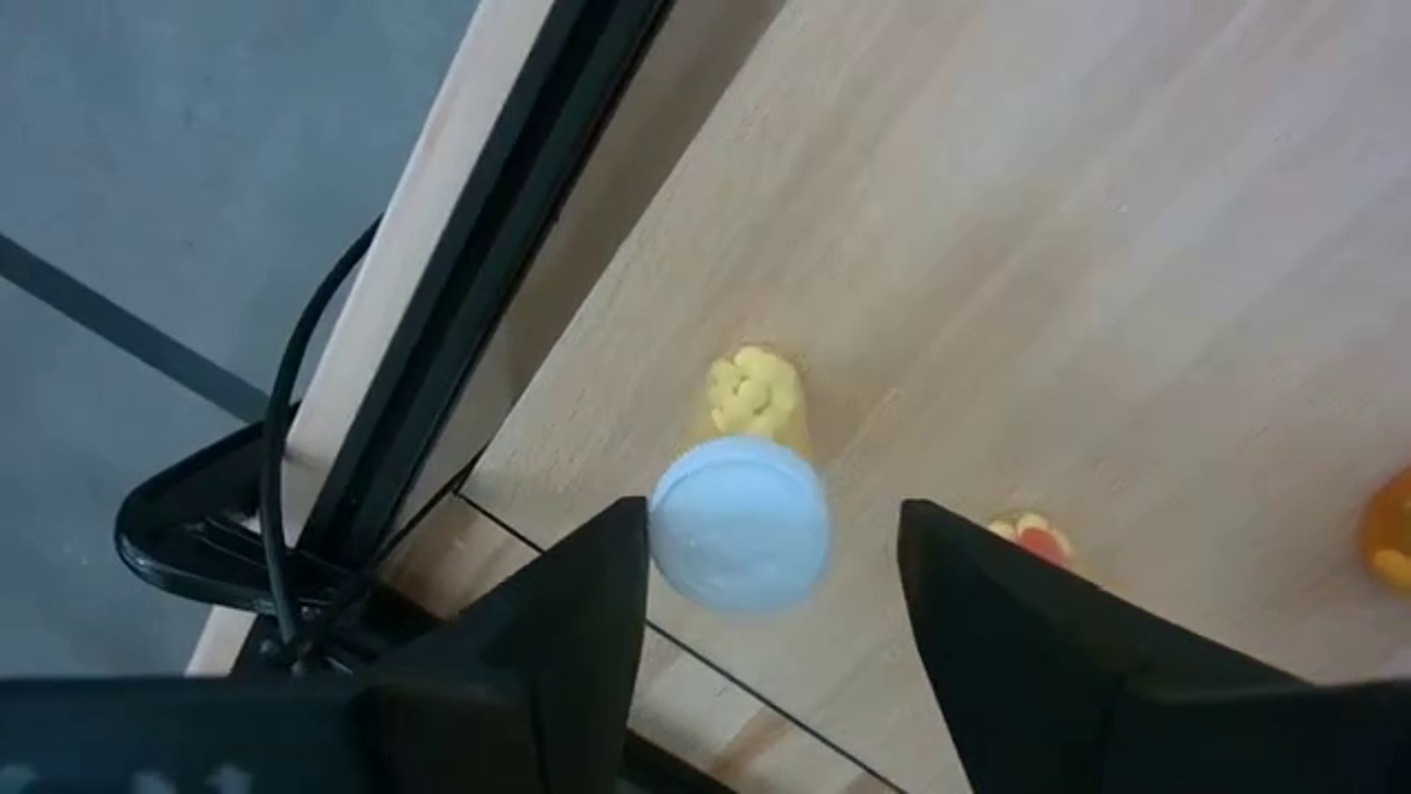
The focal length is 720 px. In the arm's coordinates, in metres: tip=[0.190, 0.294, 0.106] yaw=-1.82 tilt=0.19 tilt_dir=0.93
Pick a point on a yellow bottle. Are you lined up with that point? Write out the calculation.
Yellow bottle: pixel (748, 501)
Where the gripper would land: (777, 528)
Error right in the image ~ -0.003 m
Error up in the image ~ 0.008 m
Image right, in the arm's axes = (cos(yaw), sin(yaw)) = (cos(-1.82), sin(-1.82)) = (-0.247, -0.969)
Image up, in the arm's axes = (-sin(yaw), cos(yaw)) = (0.969, -0.247)
Move = error right * image right + error up * image up = -0.003 * (-0.247, -0.969) + 0.008 * (0.969, -0.247) = (0.008, 0.001) m
Target = tip + move = (0.190, 0.294) + (0.008, 0.001) = (0.198, 0.295) m
Distance to move = sqrt(0.008**2 + 0.001**2) = 0.008 m
Lined up (within 0.02 m)? 0.008 < 0.02, so yes
